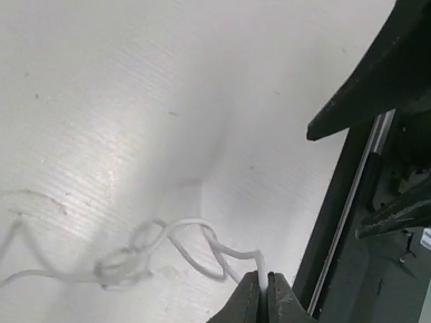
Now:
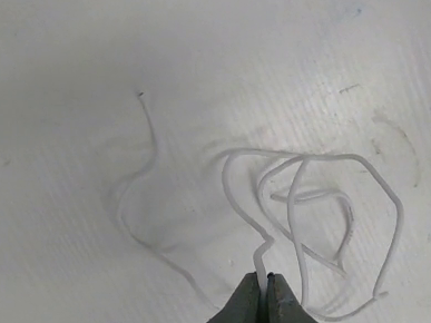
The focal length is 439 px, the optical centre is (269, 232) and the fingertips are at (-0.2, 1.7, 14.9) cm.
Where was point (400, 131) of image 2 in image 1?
[23, 191]
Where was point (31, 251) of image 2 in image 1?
out of view
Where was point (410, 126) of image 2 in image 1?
[27, 182]
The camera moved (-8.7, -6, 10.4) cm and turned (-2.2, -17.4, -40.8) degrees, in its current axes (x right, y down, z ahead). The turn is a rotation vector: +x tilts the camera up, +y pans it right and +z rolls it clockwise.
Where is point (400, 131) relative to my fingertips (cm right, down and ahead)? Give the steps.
Match in image 1: (23, 191)
Lens distortion: small
Corrected for the turn = (23, 191) rotated by (2.2, 17.4, 40.8) degrees = (247, 84)
Disparity in x = 247 − 400 = -153 px
Pixels from centre = 247 − 269 = -22 px
Depth = (focal length × move right − pixels from centre × move ahead) ÷ disparity = (439 × (-8.7) − (-22) × 10.4) ÷ (-153) = (-3819.3 − (-228.8)) ÷ (-153) = -3590.5 ÷ (-153) = 23.5 cm
Right of the camera = (x − centre x) × depth ÷ focal length = (400 − 269) × 23.5 ÷ 439 = 7.0 cm
Down from the camera = (y − centre y) × depth ÷ focal length = (131 − 232) × 23.5 ÷ 439 = -5.4 cm
Offset = (right, down, depth) − fingertips = (7.0, -5.4, 23.5) − (-0.2, 1.7, 14.9) = (7.2, -7.1, 8.6) cm
If I closed now, would that point be between the fingertips? no
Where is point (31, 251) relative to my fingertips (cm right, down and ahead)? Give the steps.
Match in image 1: out of view, so can't triangulate
Depth by eye ≈ 21.5 cm
Right of the camera = (x − centre x) × depth ÷ focal length = (31 − 269) × 21.5 ÷ 439 = -11.7 cm
Down from the camera = (y − centre y) × depth ÷ focal length = (251 − 232) × 21.5 ÷ 439 = 0.9 cm
Offset = (right, down, depth) − fingertips = (-11.7, 0.9, 21.5) − (-0.2, 1.7, 14.9) = (-11.5, -0.8, 6.6) cm
If I closed now, would that point be between the fingertips? no
